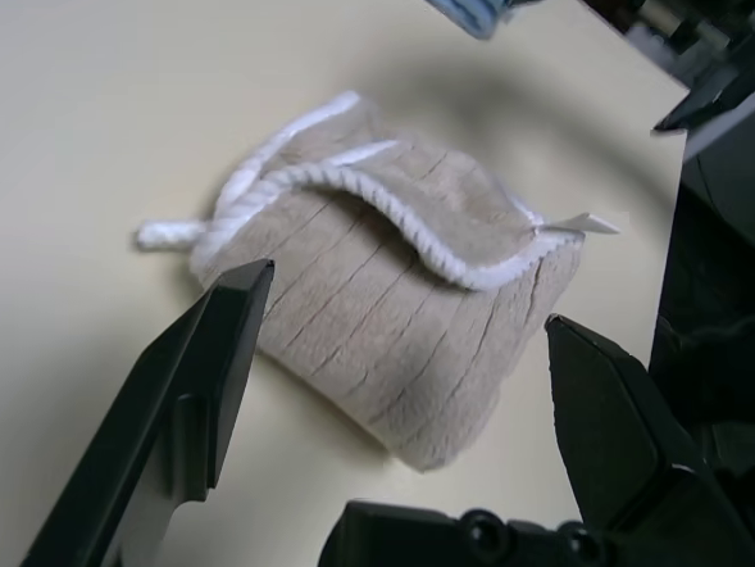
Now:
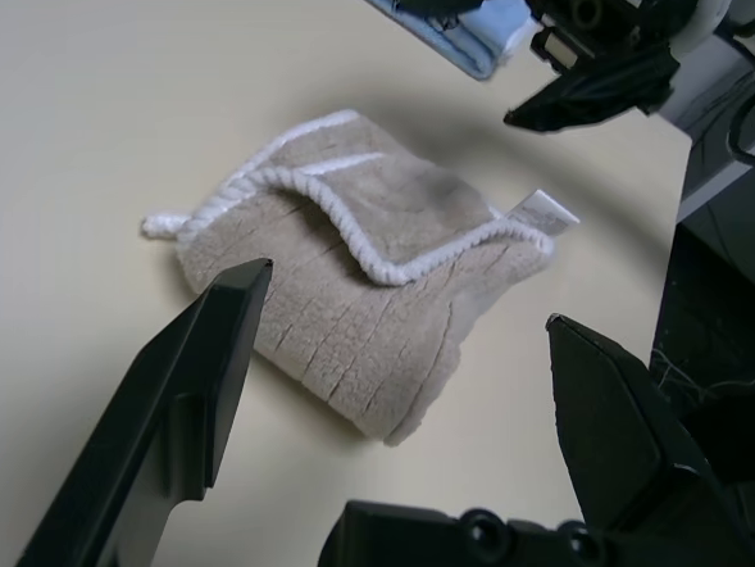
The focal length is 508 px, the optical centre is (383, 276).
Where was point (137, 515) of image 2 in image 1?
on the gripper
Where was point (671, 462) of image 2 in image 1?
on the gripper
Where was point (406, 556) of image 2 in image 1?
on the gripper
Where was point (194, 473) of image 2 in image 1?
on the gripper
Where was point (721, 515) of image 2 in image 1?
on the gripper
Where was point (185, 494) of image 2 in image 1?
on the gripper
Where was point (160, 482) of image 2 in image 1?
on the gripper
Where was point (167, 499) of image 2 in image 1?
on the gripper
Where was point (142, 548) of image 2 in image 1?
on the gripper
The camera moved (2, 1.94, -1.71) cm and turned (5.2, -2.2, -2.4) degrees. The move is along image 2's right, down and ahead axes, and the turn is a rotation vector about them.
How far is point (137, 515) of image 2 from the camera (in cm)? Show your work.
Match in image 1: it moves with the camera, so can't triangulate
Depth: about 6.4 cm
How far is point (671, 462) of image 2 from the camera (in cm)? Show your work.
Match in image 1: it moves with the camera, so can't triangulate
Depth: about 7.5 cm
